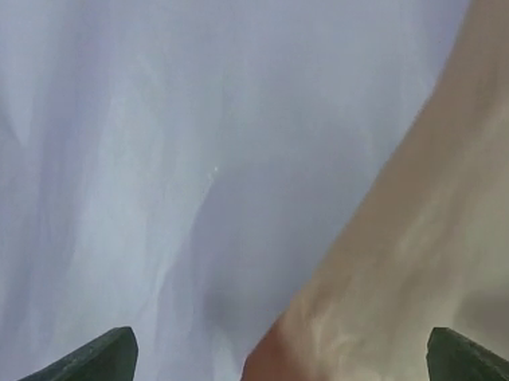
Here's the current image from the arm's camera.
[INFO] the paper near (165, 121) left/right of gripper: left
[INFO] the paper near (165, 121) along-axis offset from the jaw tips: 10.2 cm
